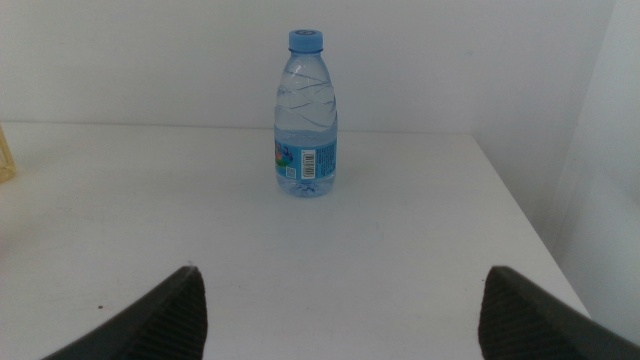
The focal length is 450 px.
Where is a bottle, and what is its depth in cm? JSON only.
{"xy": [305, 126], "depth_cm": 44.3}
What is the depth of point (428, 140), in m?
0.62
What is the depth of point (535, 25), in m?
0.56
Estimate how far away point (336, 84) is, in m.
0.61
